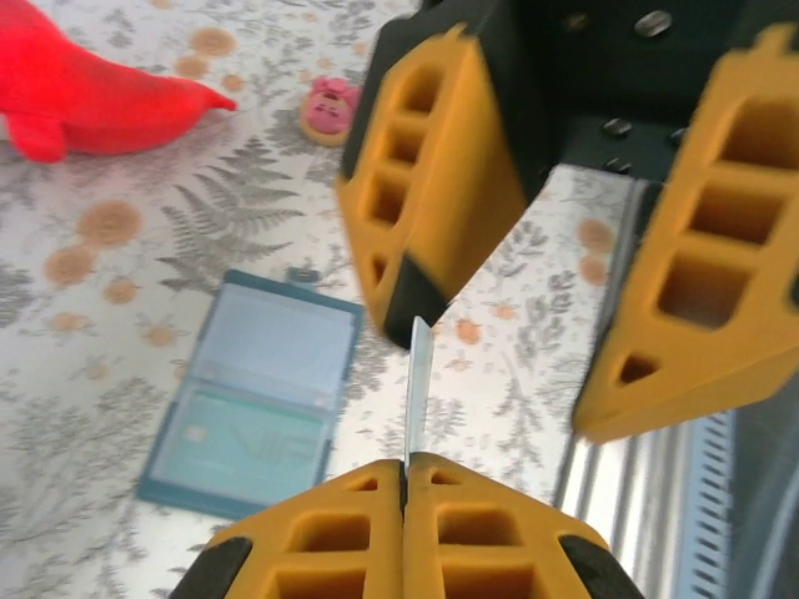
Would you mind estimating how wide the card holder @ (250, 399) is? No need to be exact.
10 centimeters.

